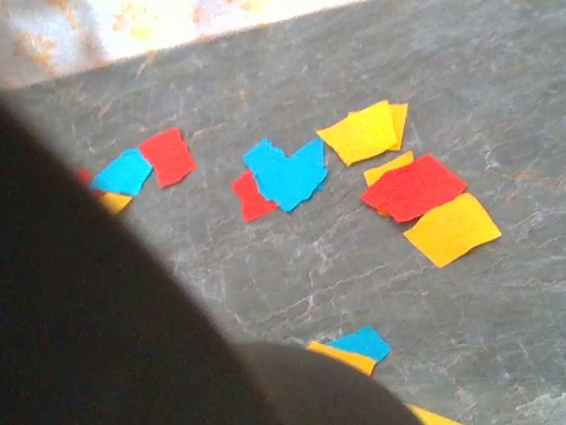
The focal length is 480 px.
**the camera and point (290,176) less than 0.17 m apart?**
no

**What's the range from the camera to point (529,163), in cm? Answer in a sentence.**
Point (529,163) sits 35.3 cm from the camera.

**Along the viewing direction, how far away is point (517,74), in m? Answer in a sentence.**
Point (517,74) lies at roughly 0.405 m from the camera.

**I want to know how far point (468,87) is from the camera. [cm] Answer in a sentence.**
Seen from the camera, point (468,87) lies at a depth of 41.1 cm.

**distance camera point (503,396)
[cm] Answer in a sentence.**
Along the camera's viewing axis, point (503,396) is 27.2 cm out.

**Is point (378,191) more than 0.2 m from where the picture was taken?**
yes

